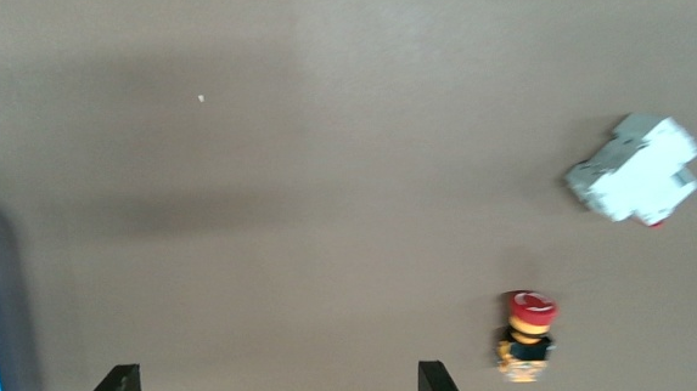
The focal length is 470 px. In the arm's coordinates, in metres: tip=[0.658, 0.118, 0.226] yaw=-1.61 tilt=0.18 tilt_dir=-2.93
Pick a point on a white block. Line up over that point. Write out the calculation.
White block: pixel (633, 168)
Going straight down, the gripper lands at: (281, 195)
Error right in the picture ≈ 0.270 m
Error up in the picture ≈ 0.025 m
Picture right, in the arm's axes = (cos(yaw), sin(yaw)) = (cos(-1.61), sin(-1.61)) = (-0.039, -0.999)
Picture up, in the arm's axes = (-sin(yaw), cos(yaw)) = (0.999, -0.039)
Move = error right × picture right + error up × picture up = 0.270 × (-0.039, -0.999) + 0.025 × (0.999, -0.039) = (0.014, -0.271) m
New position = tip + move = (0.658, 0.118) + (0.014, -0.271) = (0.672, -0.153) m
Distance to move = √(0.014² + (-0.271)²) = 0.271 m
Lined up to begin with (within 0.02 m)? 0.271 ≥ 0.02, so no
